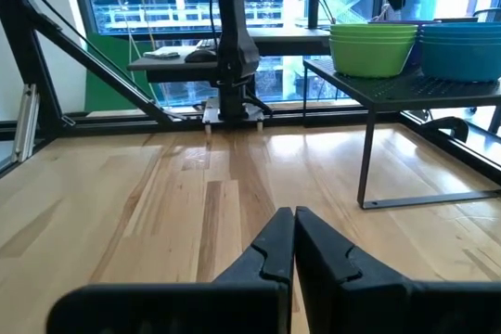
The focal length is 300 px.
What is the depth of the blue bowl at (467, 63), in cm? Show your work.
Actual size ≈ 4.4 cm
Edges: (472, 45), (472, 81)
Apparent size = 81 - 45 = 36 px
Distance from the camera = focal length × actual size / apparent size = 300 × 4.4 / 36 = 36.7 cm
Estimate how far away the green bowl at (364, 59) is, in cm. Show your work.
Actual size ≈ 10.1 cm
Edges: (332, 58), (406, 60)
Apparent size = √((406 - 332)² + (60 - 58)²) = 74 px
Distance from the camera = focal length × actual size / apparent size = 300 × 10.1 / 74 = 40.9 cm
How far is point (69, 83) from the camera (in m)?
2.42
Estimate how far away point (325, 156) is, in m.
0.52
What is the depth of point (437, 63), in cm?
39.8
